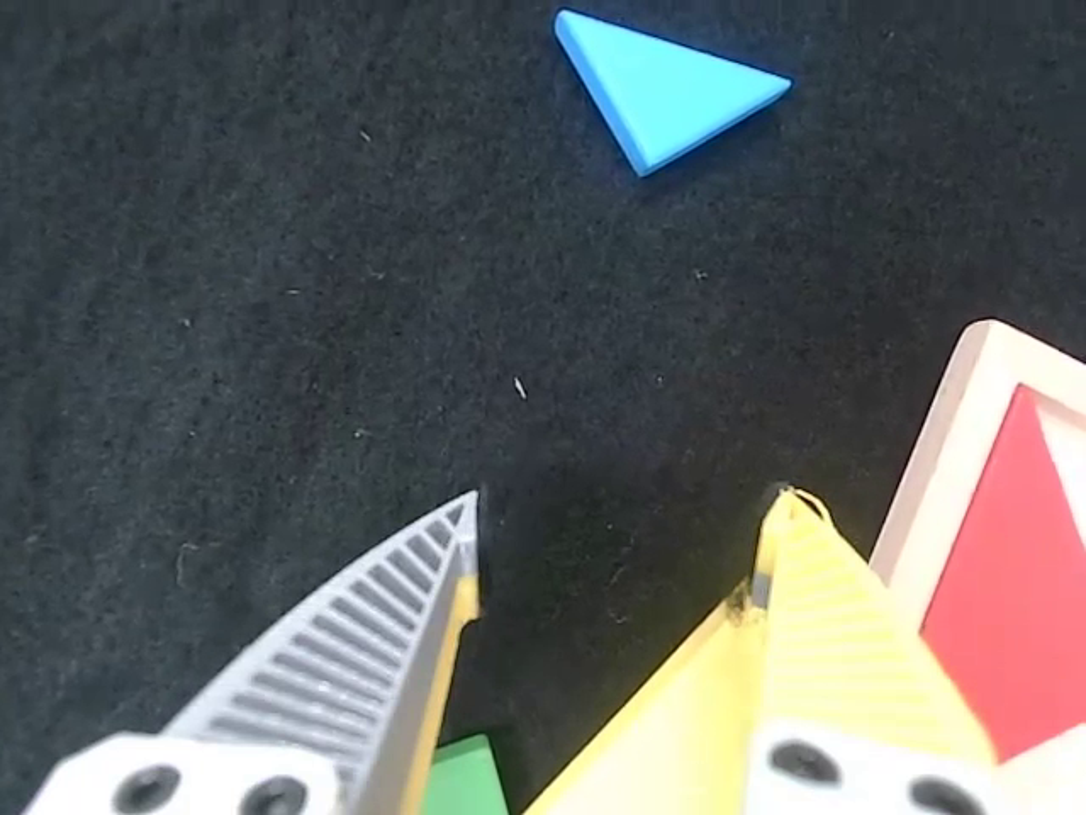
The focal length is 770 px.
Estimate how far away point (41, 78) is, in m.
0.141
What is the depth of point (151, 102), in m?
0.143
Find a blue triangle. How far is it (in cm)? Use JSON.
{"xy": [672, 95], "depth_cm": 14.7}
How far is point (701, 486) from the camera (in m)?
0.152
